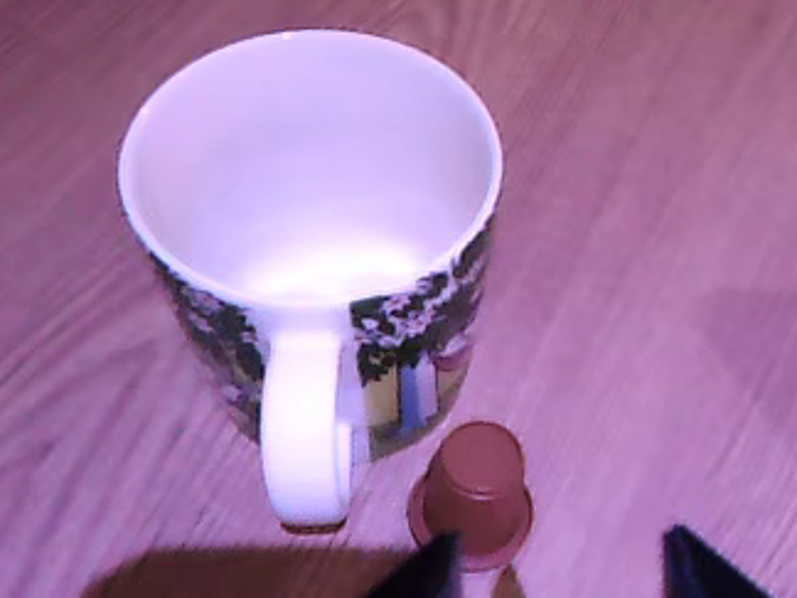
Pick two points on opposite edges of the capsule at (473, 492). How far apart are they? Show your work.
True size ≈ 3.0 cm
Edge pixels: (427, 468), (532, 523)
Apparent size = √((532 − 427)² + (523 − 468)²) = 119 px
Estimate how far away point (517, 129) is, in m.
0.359
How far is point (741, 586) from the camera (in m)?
0.113
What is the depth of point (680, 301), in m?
0.321
